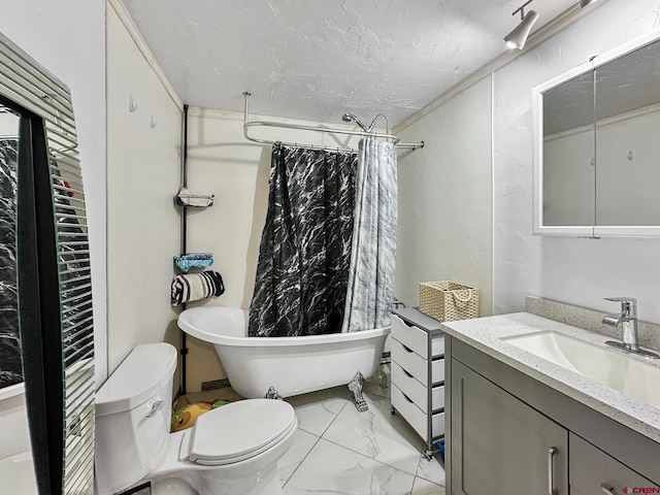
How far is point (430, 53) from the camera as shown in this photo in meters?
1.59

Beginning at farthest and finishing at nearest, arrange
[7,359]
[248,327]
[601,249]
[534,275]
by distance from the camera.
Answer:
[248,327] → [534,275] → [601,249] → [7,359]

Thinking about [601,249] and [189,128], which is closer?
[601,249]

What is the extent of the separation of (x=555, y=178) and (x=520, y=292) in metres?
0.62

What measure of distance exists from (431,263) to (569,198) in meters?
1.10

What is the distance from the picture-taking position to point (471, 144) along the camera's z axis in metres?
1.89

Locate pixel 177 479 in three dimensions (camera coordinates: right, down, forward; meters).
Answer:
(-0.62, 0.95, 1.18)

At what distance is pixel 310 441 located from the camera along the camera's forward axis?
5.82 feet

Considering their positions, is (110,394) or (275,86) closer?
(110,394)

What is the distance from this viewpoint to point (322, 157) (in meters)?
2.44

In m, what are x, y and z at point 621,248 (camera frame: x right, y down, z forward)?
(1.17, 0.00, 1.16)

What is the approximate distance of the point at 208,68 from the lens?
175 centimetres

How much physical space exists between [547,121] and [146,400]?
6.81ft

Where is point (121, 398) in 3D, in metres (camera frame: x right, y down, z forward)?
(-0.70, 0.51, 0.97)

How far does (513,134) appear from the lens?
1602mm

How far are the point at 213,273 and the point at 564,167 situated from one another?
228 centimetres

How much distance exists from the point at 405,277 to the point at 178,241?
1940 mm

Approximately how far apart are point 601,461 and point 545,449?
160 mm

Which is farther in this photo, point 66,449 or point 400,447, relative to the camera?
point 400,447

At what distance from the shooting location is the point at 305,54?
1605 millimetres

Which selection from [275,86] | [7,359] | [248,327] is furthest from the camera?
[248,327]

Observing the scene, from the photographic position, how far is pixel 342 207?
2494 mm

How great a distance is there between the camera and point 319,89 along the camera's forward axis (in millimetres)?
1992
